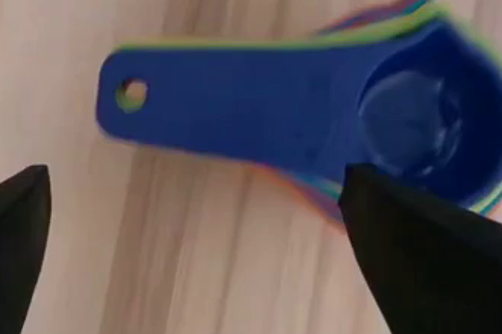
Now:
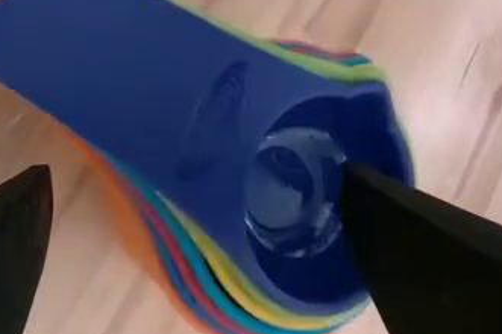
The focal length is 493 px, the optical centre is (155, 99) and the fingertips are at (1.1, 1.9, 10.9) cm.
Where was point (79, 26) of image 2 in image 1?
[202, 93]
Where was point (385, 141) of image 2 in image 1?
[466, 62]
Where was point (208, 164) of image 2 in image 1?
[323, 140]
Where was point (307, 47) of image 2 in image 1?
[369, 13]
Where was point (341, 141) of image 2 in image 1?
[431, 71]
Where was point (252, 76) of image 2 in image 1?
[329, 69]
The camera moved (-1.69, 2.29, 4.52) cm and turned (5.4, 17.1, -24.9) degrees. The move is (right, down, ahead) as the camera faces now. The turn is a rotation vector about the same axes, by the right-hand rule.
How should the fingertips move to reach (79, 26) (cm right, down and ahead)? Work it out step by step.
Same point in image 1: (202, 93)
Lens distortion: small
Corrected for the turn = (202, 93) rotated by (-5.4, -17.1, 24.9) degrees = (46, 127)
Disparity in y = 127 - 26 = 101 px
Pixels from centre = 127 - 99 = 28 px
Depth = (focal length * move down - pixels from centre * move ahead) / disparity = (493 * 2.29 - 28 * 4.52) / 101 = (1128.97 - 126.56) / 101 = 1002.41 / 101 = 9.9 cm
Right of the camera = (x - centre x) * depth / focal length = (79 - 155) * 9.9 / 493 = -1.5 cm
Down from the camera = (y - centre y) * depth / focal length = (26 - 99) * 9.9 / 493 = -1.5 cm
From the fingertips = (right, down, depth) - fingertips = (-1.5, -1.5, 9.9) - (1.1, 1.9, 10.9) = (-2.6, -3.4, -1.0) cm
Would closing now pinch that exact spot? no
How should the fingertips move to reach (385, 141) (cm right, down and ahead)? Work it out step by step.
Same point in image 1: (466, 62)
Lens distortion: small
Corrected for the turn = (466, 62) rotated by (-5.4, -17.1, 24.9) degrees = (273, 199)
Disparity in x = 273 - 385 = -112 px
Pixels from centre = 273 - 155 = 118 px
Depth = (focal length * move right - pixels from centre * move ahead) / disparity = (493 * (-1.69) - 118 * 4.52) / (-112) = (-833.17 - 533.36) / (-112) = -1366.53 / (-112) = 12.2 cm
Right of the camera = (x - centre x) * depth / focal length = (385 - 155) * 12.2 / 493 = 5.7 cm
Down from the camera = (y - centre y) * depth / focal length = (141 - 99) * 12.2 / 493 = 1.0 cm
From the fingertips = (right, down, depth) - fingertips = (5.7, 1.0, 12.2) - (1.1, 1.9, 10.9) = (4.6, -0.9, 1.3) cm
Would closing now pinch that exact spot? maybe
